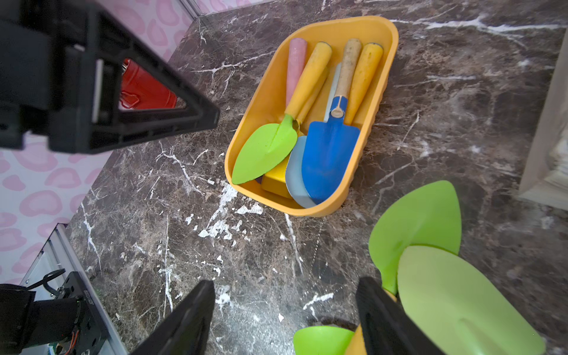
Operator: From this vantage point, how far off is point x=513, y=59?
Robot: 220 mm
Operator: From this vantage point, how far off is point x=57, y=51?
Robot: 82 mm
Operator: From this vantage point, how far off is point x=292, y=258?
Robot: 248 mm
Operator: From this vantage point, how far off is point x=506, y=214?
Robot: 180 mm
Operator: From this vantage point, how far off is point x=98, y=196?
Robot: 515 mm
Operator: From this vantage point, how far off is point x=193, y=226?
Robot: 337 mm
